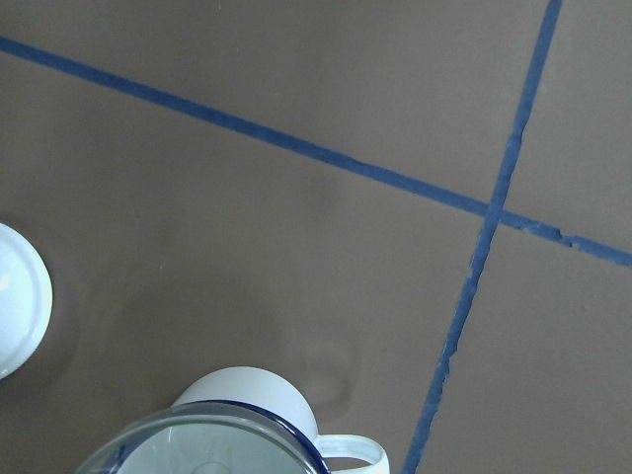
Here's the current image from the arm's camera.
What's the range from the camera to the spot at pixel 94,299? Approx. 29.7 cm.
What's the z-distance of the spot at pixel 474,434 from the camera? Approx. 29.9 cm.
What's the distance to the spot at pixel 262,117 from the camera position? Approx. 30.5 cm.
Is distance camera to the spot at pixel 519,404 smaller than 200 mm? Nope.
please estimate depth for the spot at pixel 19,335 Approx. 28.2 cm.
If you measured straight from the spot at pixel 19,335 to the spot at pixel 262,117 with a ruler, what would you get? Approx. 20.5 cm.
